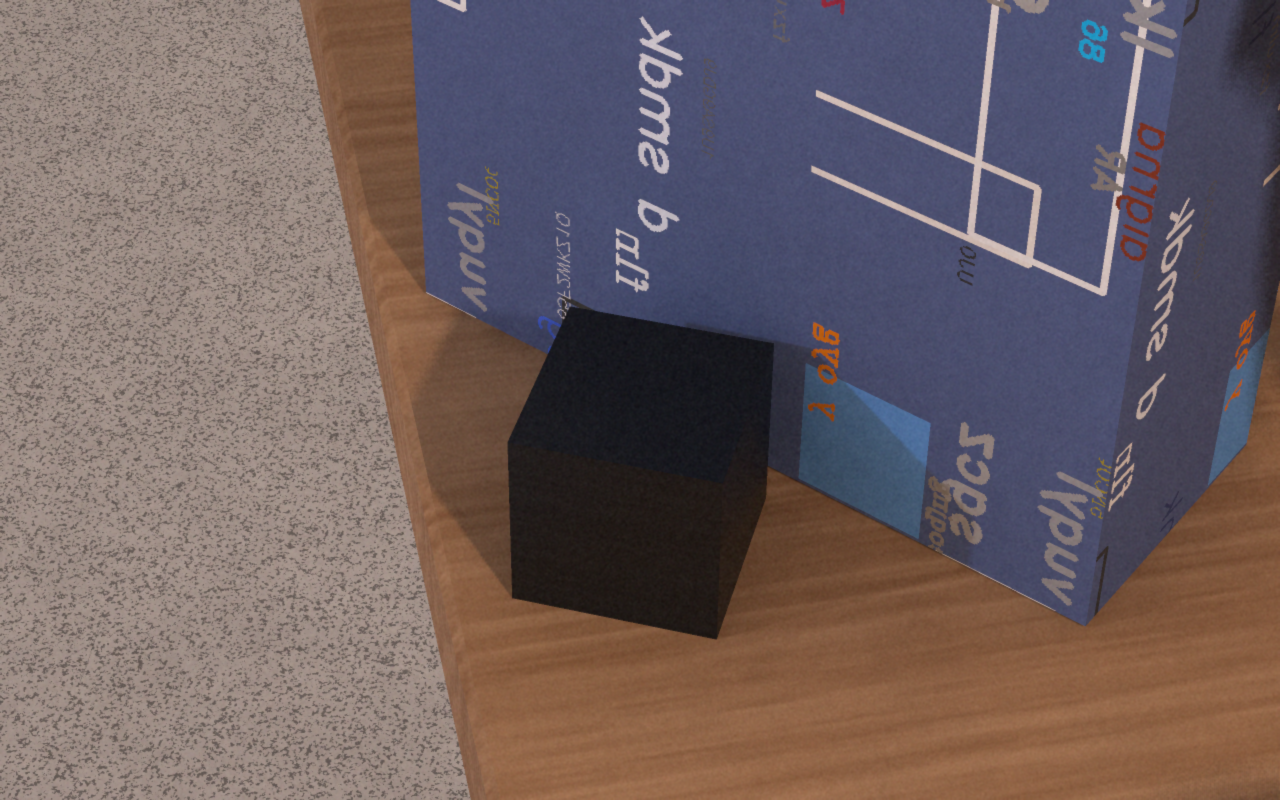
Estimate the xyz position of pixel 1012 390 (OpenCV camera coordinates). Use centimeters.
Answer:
(6.5, -0.2, 49.3)

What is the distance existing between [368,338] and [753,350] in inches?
57.69

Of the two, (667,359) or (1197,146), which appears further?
(667,359)

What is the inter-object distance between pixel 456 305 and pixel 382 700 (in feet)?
3.778

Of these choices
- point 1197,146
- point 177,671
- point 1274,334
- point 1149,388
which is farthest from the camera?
point 177,671

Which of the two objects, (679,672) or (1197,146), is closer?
(1197,146)

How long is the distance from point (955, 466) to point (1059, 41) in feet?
0.320

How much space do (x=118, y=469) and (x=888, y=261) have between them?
1421 millimetres

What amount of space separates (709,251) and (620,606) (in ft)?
0.223

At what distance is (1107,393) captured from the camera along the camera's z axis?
0.479m

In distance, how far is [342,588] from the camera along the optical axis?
70.04 inches

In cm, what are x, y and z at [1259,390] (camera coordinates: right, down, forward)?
(12.4, -0.2, 56.5)

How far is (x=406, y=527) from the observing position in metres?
1.821

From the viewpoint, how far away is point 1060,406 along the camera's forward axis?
0.487 m

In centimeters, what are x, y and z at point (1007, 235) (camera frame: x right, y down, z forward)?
(6.2, -2.8, 47.3)

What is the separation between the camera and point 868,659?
508 mm

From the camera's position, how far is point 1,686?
1714 millimetres

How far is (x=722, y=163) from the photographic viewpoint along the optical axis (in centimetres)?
50.7

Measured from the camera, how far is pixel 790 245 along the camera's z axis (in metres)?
0.508

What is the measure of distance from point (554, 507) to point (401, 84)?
0.172 meters

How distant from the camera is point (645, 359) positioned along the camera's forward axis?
51.1cm

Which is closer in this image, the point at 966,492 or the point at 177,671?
the point at 966,492

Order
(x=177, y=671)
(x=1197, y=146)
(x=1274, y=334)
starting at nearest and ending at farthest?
1. (x=1197, y=146)
2. (x=1274, y=334)
3. (x=177, y=671)
